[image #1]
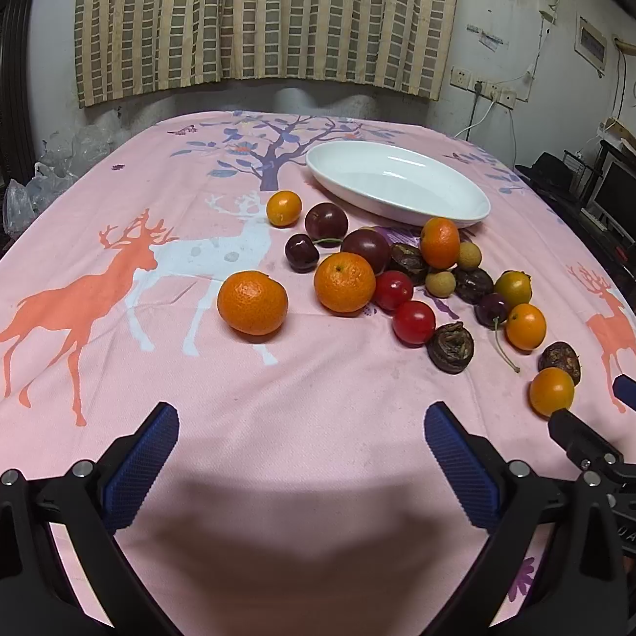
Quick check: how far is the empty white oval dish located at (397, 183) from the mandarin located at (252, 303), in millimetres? approximately 331 millimetres
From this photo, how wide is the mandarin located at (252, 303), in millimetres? approximately 45 millimetres
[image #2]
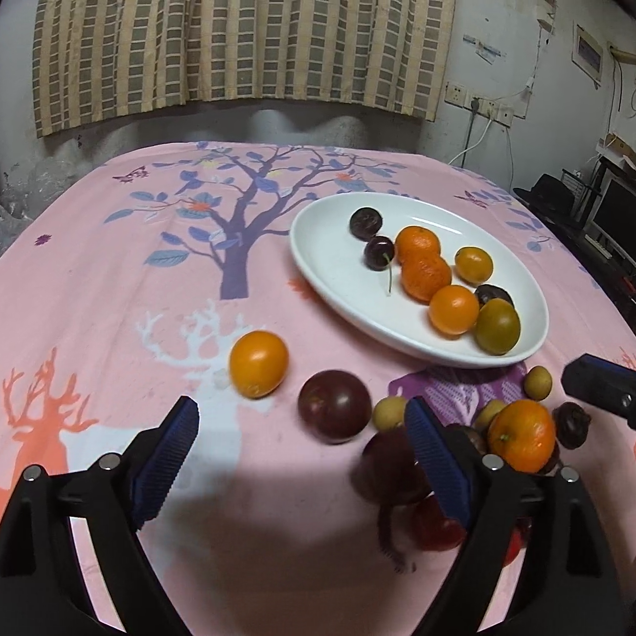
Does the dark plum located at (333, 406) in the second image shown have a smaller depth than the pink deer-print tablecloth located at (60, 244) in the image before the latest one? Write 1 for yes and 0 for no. 1
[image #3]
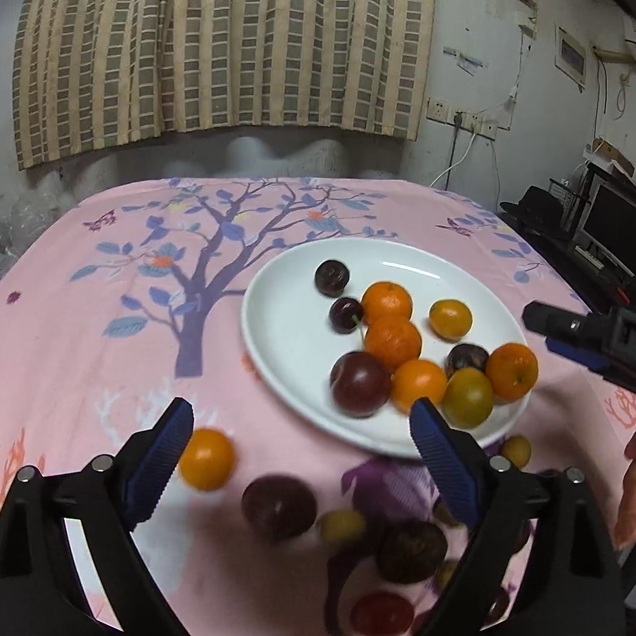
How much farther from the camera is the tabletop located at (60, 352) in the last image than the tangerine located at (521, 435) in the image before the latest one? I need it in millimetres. 99 millimetres
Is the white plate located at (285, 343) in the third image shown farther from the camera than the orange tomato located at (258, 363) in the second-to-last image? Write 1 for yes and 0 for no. 1
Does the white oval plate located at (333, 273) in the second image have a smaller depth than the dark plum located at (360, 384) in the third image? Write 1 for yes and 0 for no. 0
